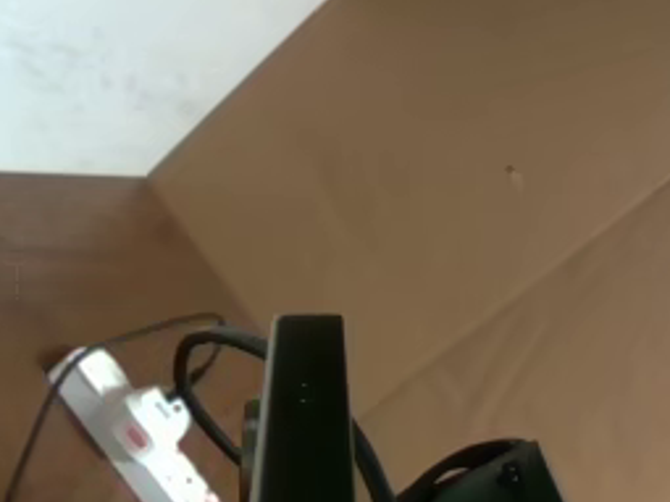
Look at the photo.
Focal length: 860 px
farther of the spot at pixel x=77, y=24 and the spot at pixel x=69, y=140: the spot at pixel x=69, y=140
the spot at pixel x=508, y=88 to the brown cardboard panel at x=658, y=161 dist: 180 millimeters
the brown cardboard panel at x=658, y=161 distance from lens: 921 millimeters
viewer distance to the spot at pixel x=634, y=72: 922 millimeters
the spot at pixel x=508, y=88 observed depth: 964 millimeters
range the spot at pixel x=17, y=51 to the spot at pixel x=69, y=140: 201 millimeters
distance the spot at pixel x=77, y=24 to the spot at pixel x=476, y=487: 568 millimeters
